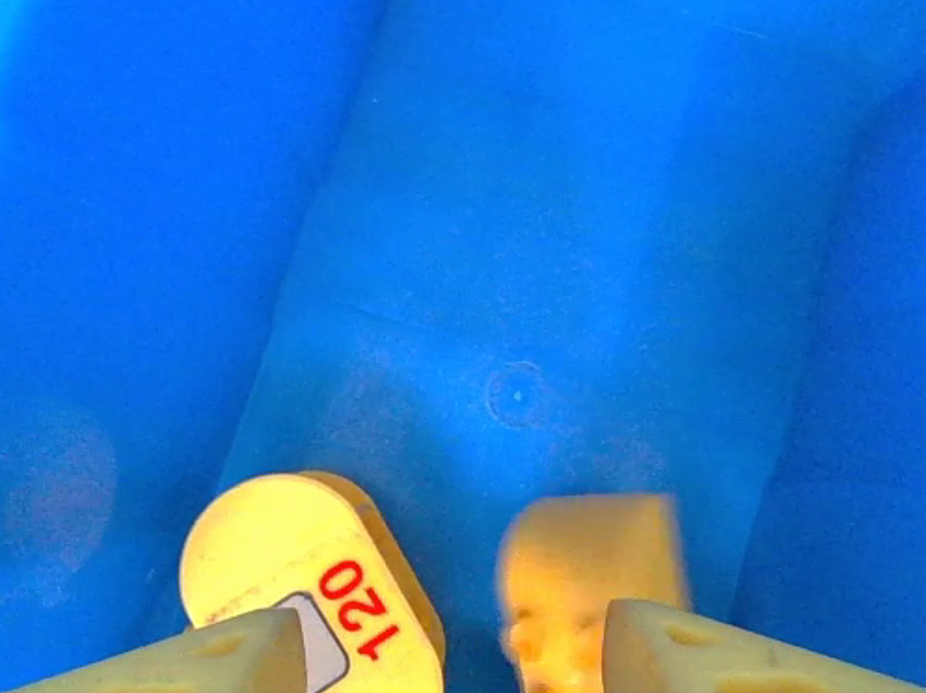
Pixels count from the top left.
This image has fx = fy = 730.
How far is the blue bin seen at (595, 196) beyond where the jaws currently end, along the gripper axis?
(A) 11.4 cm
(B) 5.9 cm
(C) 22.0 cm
(A) 11.4 cm
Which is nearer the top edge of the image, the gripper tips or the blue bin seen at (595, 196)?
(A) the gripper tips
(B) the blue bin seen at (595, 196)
(B) the blue bin seen at (595, 196)
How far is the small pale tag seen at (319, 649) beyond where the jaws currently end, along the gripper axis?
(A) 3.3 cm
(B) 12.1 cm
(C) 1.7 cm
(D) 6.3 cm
(A) 3.3 cm
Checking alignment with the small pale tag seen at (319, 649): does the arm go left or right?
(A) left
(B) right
(A) left
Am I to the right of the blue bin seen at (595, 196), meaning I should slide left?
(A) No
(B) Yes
(A) No
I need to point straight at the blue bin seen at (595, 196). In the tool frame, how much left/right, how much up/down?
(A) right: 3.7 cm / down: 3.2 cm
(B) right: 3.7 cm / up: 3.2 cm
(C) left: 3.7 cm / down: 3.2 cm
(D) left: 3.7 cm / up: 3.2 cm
(B) right: 3.7 cm / up: 3.2 cm
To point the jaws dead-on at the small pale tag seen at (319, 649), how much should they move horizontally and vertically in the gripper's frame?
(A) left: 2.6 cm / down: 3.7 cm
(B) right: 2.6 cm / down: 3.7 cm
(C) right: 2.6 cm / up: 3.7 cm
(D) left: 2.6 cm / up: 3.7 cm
(A) left: 2.6 cm / down: 3.7 cm
